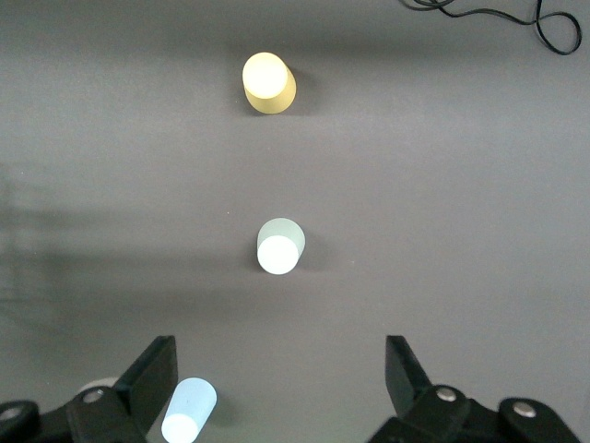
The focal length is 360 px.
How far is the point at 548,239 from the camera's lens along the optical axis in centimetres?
57.2

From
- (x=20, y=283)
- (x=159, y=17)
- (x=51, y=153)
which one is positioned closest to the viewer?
(x=159, y=17)

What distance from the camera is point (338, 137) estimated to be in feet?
1.79

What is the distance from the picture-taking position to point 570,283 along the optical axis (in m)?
0.59

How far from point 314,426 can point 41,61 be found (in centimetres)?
74.7

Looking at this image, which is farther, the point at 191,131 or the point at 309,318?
the point at 309,318

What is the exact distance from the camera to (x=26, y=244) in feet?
1.91

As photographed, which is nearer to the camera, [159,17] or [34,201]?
[159,17]

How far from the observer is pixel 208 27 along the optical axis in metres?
0.52

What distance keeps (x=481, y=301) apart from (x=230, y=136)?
0.49 metres

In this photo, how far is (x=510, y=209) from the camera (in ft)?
1.85

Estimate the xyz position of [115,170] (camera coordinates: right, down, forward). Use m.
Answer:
(-0.286, -0.083, 0.559)

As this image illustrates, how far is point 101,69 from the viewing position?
20.91 inches

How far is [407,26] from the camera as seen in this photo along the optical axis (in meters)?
0.52

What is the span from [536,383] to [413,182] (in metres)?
0.42

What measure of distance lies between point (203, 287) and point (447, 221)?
412 millimetres

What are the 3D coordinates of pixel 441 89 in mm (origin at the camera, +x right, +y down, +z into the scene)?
(215, -201, 532)

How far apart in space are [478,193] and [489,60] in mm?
197

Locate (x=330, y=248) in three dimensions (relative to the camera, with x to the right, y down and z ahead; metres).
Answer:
(0.053, 0.042, 0.579)

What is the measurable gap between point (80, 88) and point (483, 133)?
2.027 ft

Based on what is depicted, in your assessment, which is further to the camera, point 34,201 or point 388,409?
point 388,409

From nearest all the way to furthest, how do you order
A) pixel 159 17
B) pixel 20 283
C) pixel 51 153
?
pixel 159 17, pixel 51 153, pixel 20 283

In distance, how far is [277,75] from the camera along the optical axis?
448mm
